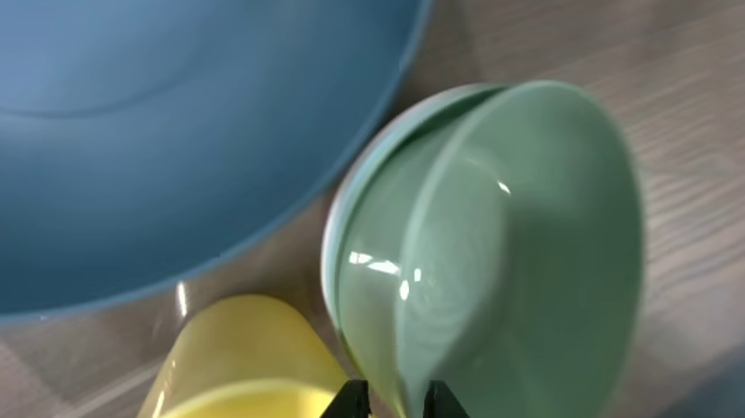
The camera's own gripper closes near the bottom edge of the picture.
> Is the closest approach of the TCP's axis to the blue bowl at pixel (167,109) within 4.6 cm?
no
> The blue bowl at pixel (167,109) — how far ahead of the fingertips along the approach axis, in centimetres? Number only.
9.9
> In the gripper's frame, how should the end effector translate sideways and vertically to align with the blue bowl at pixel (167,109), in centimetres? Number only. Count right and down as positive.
-8.5, -4.3
